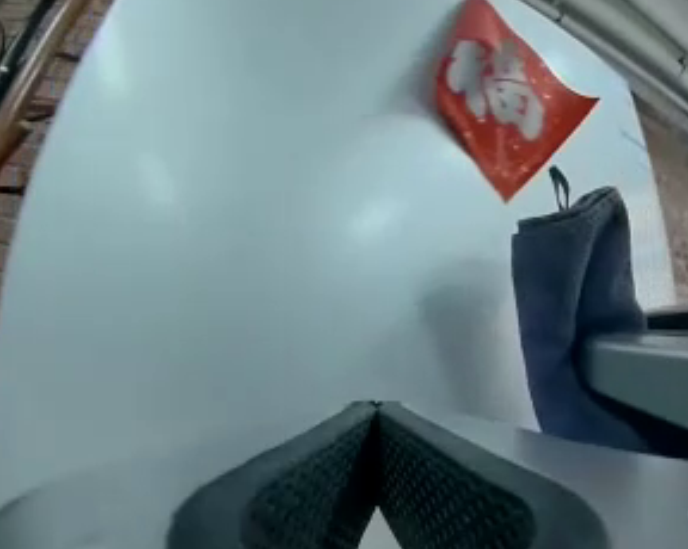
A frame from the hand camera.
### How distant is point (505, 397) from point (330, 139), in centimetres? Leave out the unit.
18.0

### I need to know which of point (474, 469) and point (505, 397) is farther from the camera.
point (505, 397)

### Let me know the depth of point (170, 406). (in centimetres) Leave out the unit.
14.8

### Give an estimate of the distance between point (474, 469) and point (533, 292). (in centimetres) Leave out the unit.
9.8

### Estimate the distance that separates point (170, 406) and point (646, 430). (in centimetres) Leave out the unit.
20.1

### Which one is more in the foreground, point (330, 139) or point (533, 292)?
point (533, 292)

